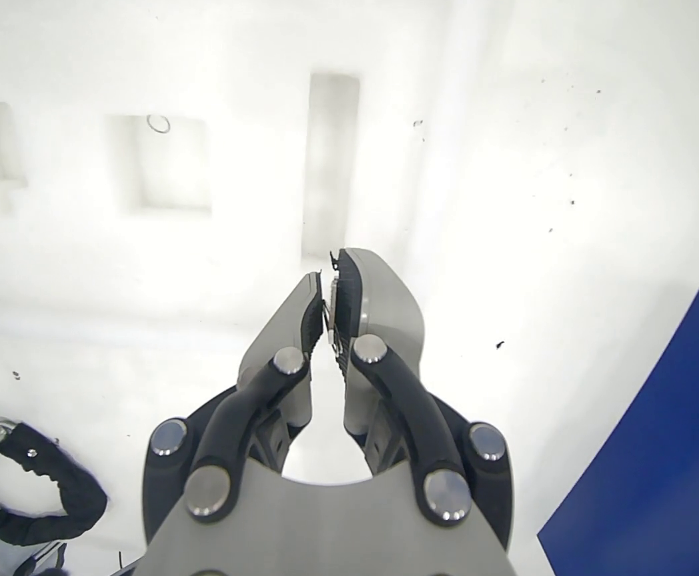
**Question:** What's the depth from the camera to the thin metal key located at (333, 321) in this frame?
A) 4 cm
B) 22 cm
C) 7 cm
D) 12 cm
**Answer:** D)

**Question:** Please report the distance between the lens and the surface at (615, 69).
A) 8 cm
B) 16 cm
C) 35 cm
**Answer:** B)

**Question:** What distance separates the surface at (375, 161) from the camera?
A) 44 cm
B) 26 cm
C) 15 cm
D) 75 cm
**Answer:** C)

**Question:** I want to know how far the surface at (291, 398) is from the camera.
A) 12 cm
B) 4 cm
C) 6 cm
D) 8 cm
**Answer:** D)

